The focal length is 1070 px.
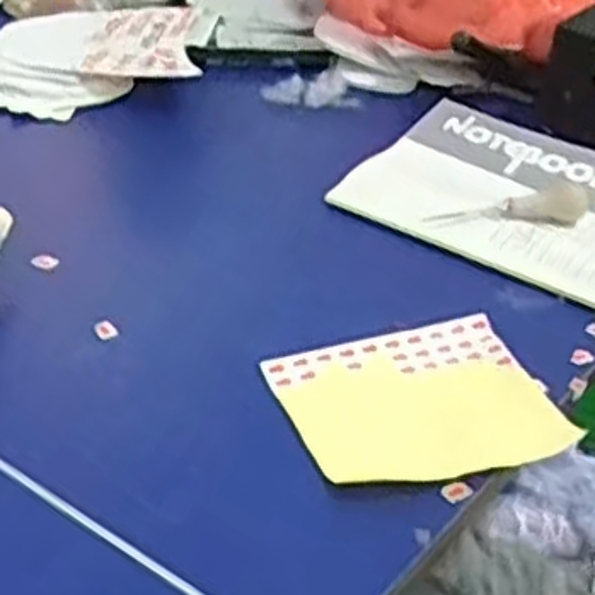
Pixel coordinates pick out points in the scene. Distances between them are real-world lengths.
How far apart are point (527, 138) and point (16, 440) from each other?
1.253ft

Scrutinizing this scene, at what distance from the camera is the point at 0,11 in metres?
0.84

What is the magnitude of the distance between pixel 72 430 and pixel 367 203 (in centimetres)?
24.1

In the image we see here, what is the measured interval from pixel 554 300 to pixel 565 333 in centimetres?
2.7

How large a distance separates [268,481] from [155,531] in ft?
0.16

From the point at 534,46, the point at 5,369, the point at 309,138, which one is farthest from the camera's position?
the point at 534,46

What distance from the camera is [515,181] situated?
2.132 feet

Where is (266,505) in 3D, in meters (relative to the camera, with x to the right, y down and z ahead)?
(-0.012, 0.083, 0.424)

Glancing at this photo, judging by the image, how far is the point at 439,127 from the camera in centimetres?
68.5

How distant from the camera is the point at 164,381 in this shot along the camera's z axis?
0.48 m

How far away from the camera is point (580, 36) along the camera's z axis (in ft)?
2.27

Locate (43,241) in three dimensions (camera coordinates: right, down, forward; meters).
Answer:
(-0.135, -0.030, 0.581)

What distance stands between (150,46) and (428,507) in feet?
1.50

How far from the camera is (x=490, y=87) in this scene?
771 mm

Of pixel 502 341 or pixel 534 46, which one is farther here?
pixel 534 46

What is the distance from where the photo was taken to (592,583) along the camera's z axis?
74.3 cm

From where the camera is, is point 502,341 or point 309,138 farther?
point 309,138

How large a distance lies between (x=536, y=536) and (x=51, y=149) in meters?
0.44

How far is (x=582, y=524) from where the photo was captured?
78.6cm

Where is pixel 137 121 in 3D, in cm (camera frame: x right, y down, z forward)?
(-10.5, -11.5, 71.1)

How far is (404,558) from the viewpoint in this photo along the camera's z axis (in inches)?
16.28

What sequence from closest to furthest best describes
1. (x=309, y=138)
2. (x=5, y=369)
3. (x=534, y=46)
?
(x=5, y=369), (x=309, y=138), (x=534, y=46)
